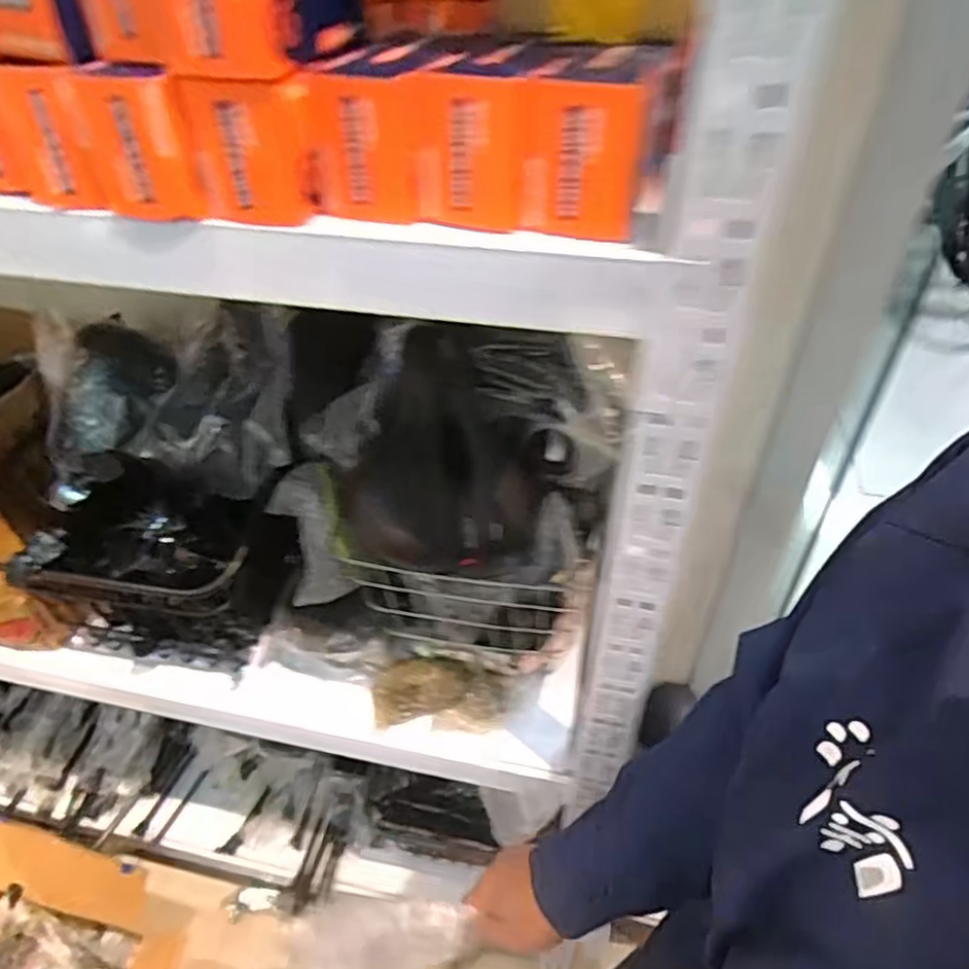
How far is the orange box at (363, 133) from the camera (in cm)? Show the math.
Edges: (369, 44), (368, 221)
Physical span ≈ 10.1 cm
Span in pixels = √((369 - 368)² + (221 - 44)²) = 177 px
Focal length ≈ 700 px
Distance = focal length × physical span / span in pixels = 700 × 10.1 / 177 = 39.9 cm
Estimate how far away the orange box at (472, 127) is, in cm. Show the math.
Edges: (476, 46), (474, 230)
Physical span ≈ 10.2 cm
Span in pixels = √((476 - 474)² + (230 - 46)²) = 184 px
Distance = focal length × physical span / span in pixels = 700 × 10.2 / 184 = 38.8 cm
